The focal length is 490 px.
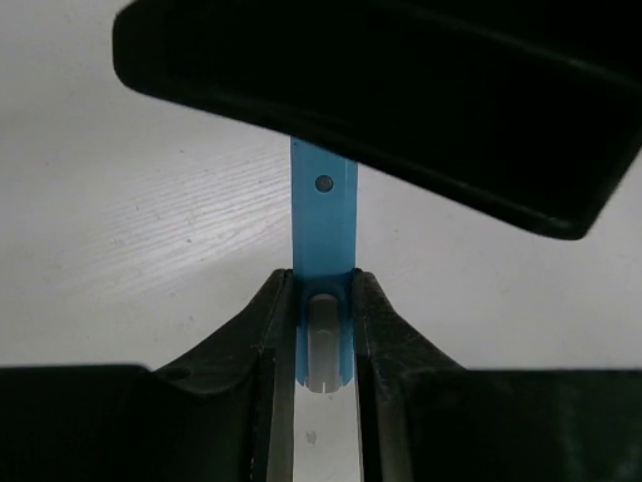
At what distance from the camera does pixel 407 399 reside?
0.03 metres

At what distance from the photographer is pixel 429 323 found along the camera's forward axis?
35.6 centimetres

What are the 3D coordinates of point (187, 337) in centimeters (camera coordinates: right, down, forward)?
(-8.2, 5.9, 30.7)

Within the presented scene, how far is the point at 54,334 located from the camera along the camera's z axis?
0.941 feet

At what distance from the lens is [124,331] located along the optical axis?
0.30 meters

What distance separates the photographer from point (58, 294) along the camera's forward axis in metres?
0.29

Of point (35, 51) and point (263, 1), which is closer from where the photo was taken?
point (263, 1)

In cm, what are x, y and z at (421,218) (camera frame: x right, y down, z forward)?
(7.8, -1.8, 37.8)

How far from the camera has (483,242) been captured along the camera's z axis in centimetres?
38.8

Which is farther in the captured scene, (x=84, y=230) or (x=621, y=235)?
(x=621, y=235)

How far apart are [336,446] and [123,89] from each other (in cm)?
35.6

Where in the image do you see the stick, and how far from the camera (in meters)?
(323, 202), 0.134 meters

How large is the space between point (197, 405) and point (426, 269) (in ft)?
1.12

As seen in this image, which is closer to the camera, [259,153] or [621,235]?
[259,153]

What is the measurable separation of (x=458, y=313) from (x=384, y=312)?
0.28 m

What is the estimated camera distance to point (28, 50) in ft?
1.07

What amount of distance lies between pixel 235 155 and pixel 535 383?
0.33 meters

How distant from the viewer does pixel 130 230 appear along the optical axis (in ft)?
1.03
